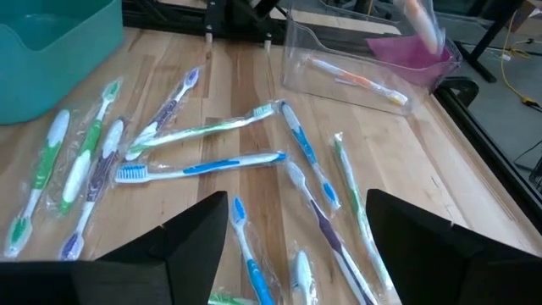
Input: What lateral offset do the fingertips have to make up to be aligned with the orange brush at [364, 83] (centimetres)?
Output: My estimate is 12.2 centimetres right.
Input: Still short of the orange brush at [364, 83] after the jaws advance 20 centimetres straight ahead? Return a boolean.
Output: True
